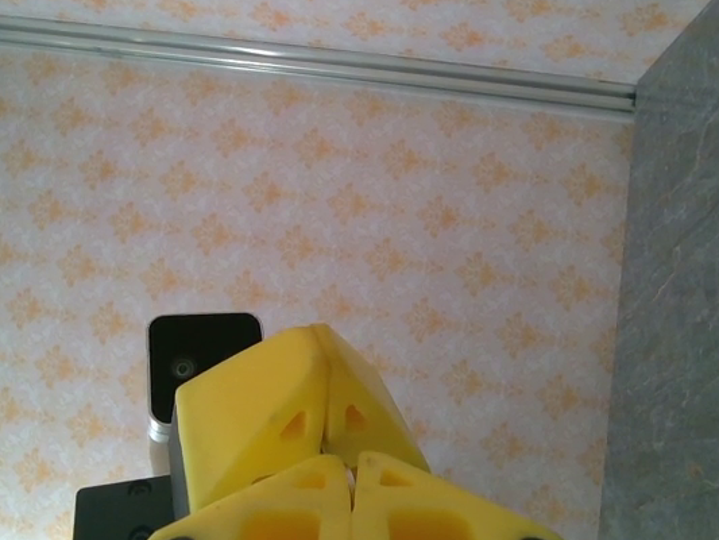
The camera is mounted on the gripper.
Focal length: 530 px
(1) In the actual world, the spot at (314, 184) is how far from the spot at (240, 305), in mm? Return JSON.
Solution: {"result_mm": 196}
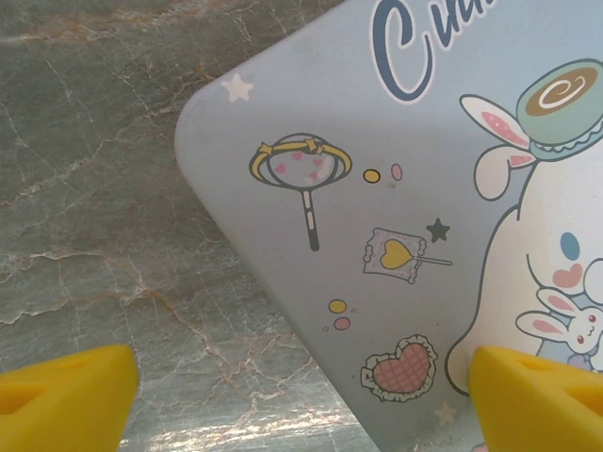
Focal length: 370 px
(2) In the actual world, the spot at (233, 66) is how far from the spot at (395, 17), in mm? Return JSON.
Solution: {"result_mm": 85}
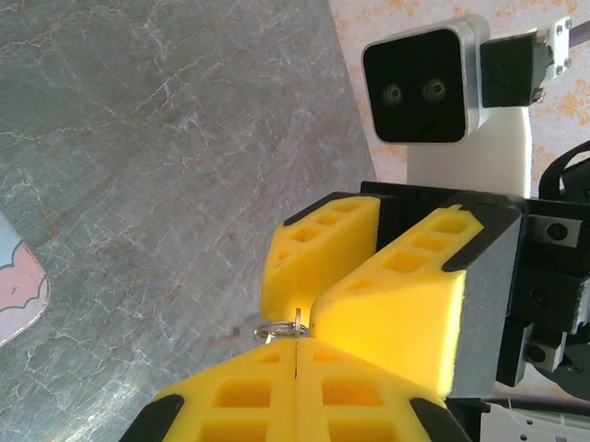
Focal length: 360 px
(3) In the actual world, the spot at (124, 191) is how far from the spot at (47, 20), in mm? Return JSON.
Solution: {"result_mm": 109}
